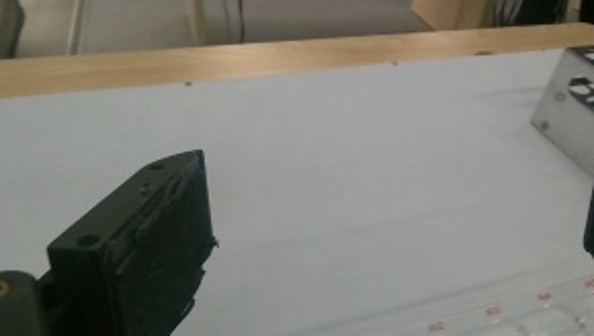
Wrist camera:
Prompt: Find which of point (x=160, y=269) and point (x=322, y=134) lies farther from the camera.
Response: point (x=322, y=134)

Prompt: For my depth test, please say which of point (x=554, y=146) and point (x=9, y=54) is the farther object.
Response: point (x=9, y=54)

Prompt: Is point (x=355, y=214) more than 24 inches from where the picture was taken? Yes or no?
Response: no

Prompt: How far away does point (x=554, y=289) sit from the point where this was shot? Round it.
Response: about 10 inches

